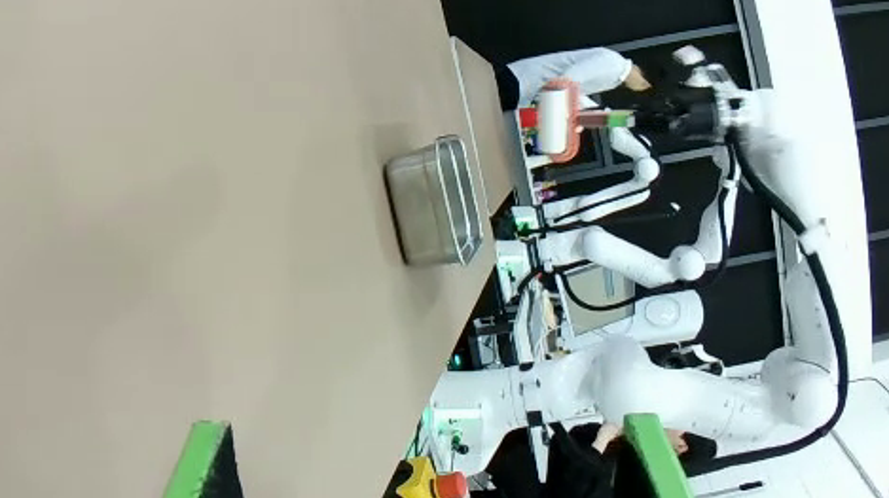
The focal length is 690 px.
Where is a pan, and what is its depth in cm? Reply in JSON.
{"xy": [435, 199], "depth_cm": 62.6}
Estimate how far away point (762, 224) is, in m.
4.746
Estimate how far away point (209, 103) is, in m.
0.353
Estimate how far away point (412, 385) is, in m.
0.615
